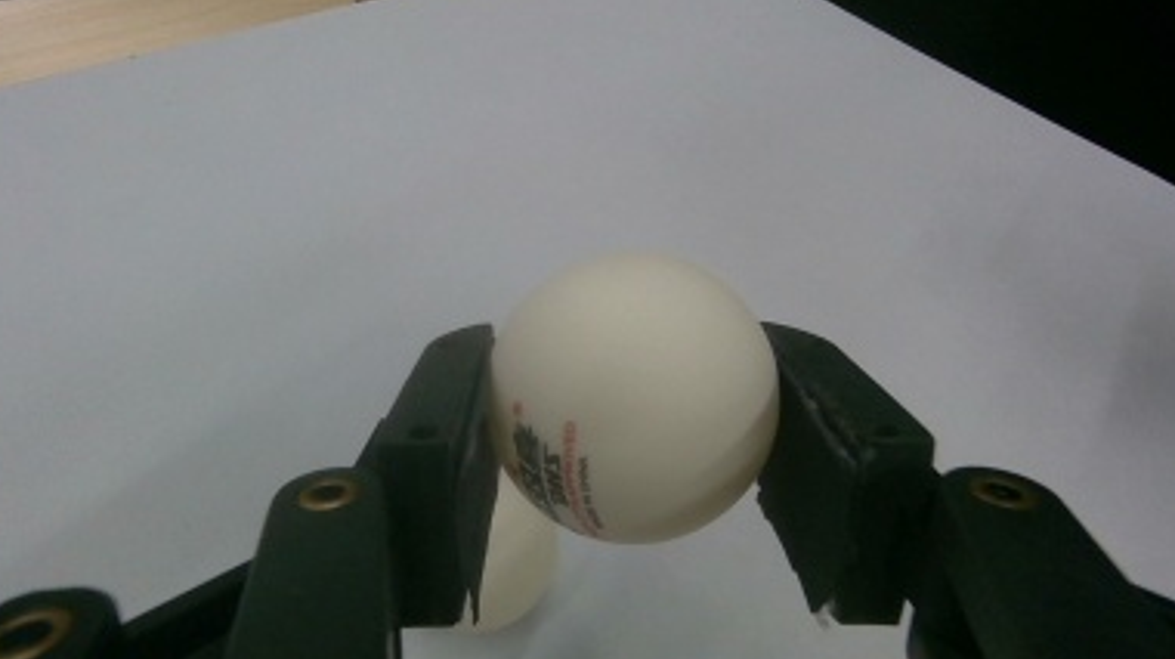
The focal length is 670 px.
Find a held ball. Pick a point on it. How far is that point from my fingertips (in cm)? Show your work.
Where the fingertips would meet: at (617, 382), depth ≈ 11.4 cm
Held ball: at (635, 394), depth ≈ 6.5 cm
Forward = object depth − fingertip depth = 6.5 − 11.4 = -4.9 cm
Right of the fingertips ≈ -0.2 cm
Down from the fingertips ≈ -0.2 cm
Distance = √(forward² + right² + down²) = √((-4.9)² + (-0.2)² + (-0.2)²) = 4.9 cm
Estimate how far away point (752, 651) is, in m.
0.179
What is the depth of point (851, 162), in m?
0.339
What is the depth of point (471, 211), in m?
0.262
